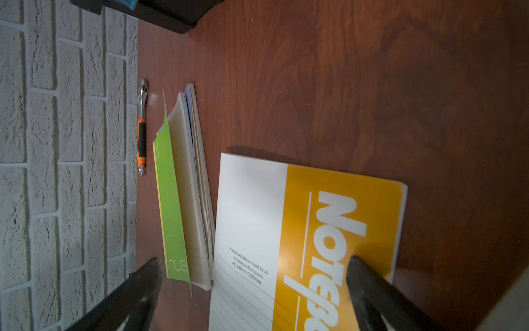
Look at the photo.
Would moving the gripper 1.3 centimeters in its pointing direction leave it still before the notebook at x=298, y=217? yes
For alignment with the notebook at x=298, y=217, would you move the gripper left or right? right
